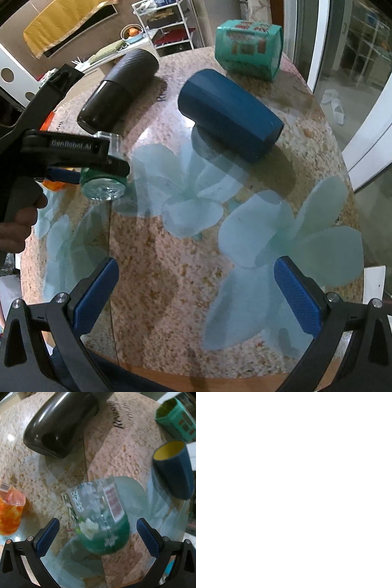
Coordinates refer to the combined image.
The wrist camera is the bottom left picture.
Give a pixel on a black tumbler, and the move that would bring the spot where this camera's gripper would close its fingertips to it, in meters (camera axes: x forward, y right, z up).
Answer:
[59, 423], offset (-0.061, -0.040, 0.104)

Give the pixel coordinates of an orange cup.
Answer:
(5, 510)

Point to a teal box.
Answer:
(177, 420)

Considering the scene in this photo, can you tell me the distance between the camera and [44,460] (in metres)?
0.12

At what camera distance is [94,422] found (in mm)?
132

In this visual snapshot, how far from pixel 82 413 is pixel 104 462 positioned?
0.08 m

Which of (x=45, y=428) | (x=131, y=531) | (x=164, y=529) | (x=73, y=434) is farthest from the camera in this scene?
(x=164, y=529)

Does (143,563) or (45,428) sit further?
(143,563)

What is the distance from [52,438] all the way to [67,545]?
0.16 metres

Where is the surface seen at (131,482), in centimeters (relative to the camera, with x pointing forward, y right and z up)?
(14.8, 5.6, 1.3)

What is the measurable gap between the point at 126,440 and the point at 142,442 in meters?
0.04

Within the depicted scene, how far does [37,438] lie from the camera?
2.53 inches

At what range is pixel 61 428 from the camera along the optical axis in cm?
7.3

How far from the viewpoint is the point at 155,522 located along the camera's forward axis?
165 mm

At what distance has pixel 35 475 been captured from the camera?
0.391 ft

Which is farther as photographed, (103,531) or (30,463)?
(30,463)

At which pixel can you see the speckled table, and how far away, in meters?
(124, 455), 0.144 meters

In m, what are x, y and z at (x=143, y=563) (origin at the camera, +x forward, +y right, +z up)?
(0.170, 0.124, -0.200)

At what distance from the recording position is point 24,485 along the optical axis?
11.6 cm

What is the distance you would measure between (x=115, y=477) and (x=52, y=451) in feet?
0.32

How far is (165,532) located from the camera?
0.18 meters
